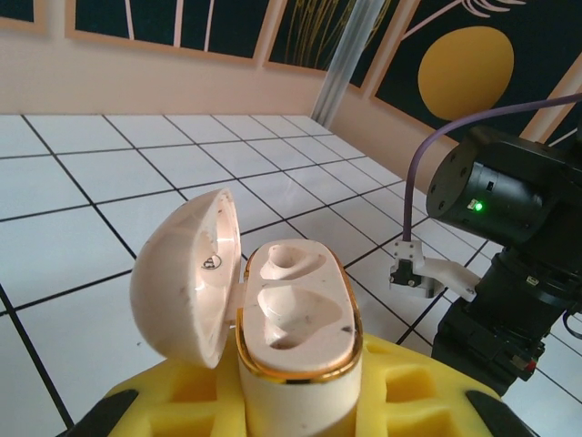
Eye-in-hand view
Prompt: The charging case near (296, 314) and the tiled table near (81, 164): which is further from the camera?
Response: tiled table

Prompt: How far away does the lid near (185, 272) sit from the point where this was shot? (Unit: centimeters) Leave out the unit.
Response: 6.1

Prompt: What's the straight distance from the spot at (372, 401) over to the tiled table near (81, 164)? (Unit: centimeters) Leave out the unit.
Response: 44.6

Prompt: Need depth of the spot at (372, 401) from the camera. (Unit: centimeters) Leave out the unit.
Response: 6.1

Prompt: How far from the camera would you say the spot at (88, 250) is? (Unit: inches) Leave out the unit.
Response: 12.5

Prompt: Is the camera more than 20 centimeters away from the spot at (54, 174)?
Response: Yes

